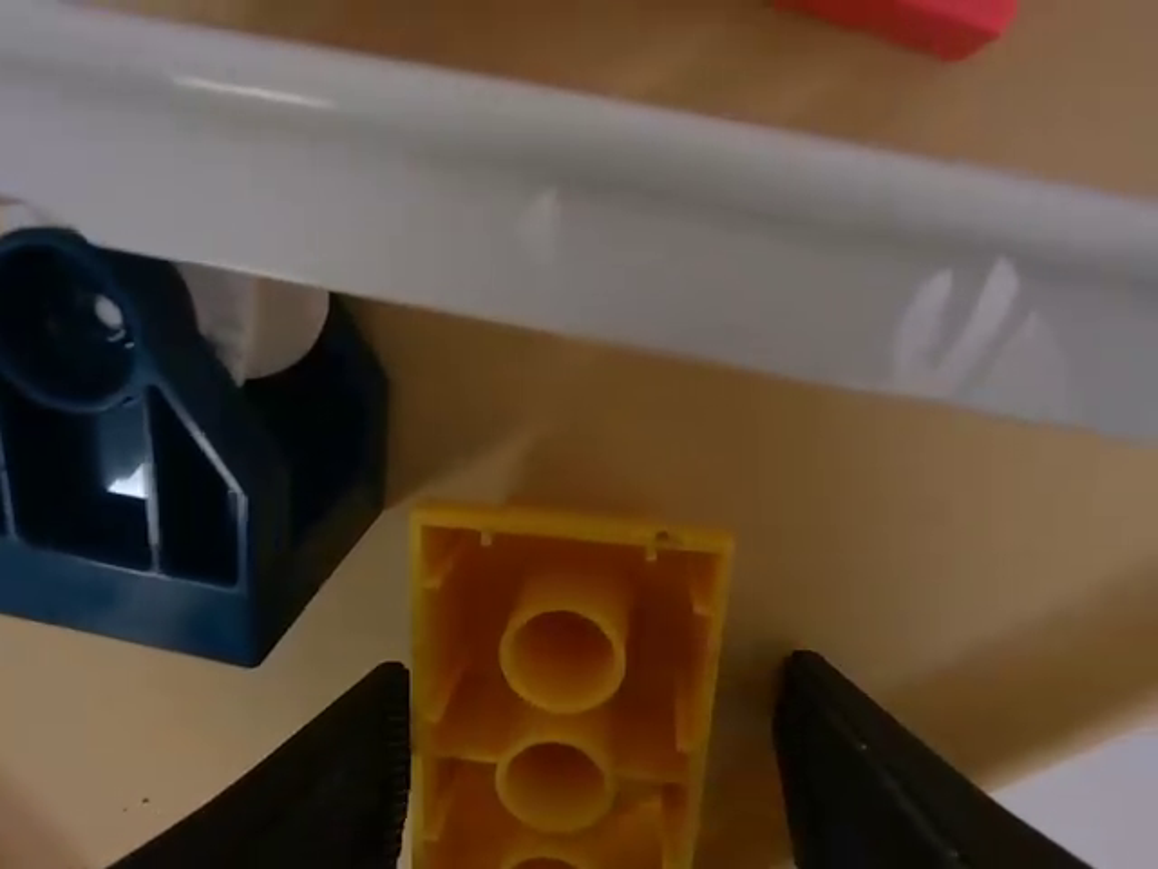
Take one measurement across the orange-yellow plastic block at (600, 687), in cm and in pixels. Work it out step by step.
Actual size ≈ 3.3 cm
Endpoints: (415, 687), (713, 687)
Size in pixels = 713 - 415 = 298 px
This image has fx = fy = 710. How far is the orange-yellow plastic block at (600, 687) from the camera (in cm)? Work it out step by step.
Depth = focal length · actual size / size in pixels = 710 · 3.3 / 298 = 7.9 cm
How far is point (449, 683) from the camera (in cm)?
8.1
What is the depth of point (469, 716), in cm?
8.0
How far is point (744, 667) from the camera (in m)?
0.096
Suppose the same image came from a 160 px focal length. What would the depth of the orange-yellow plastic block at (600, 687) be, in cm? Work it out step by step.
Depth = focal length · actual size / size in pixels = 160 · 3.3 / 298 = 1.8 cm
